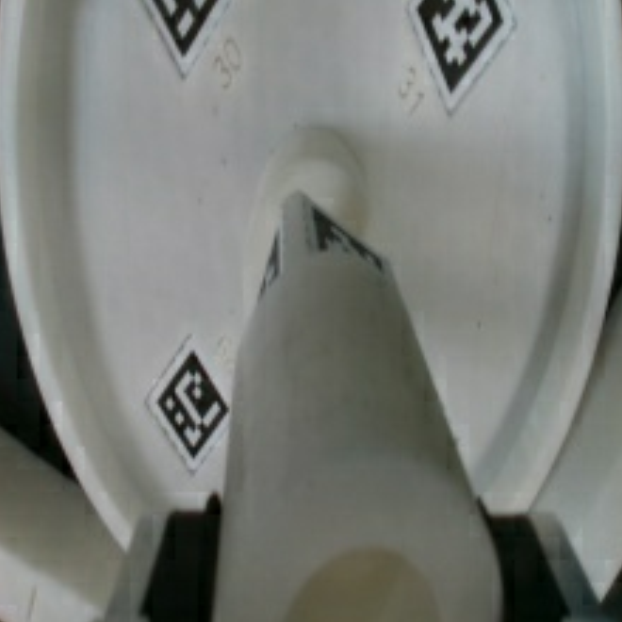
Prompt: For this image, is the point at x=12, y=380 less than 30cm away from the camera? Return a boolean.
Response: True

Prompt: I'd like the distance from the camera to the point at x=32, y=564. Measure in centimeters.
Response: 17.3cm.

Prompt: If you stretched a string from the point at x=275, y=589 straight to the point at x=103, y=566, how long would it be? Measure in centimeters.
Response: 15.0cm.

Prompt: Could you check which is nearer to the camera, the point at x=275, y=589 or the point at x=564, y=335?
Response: The point at x=275, y=589.

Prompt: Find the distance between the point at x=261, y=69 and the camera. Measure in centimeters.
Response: 14.7cm.

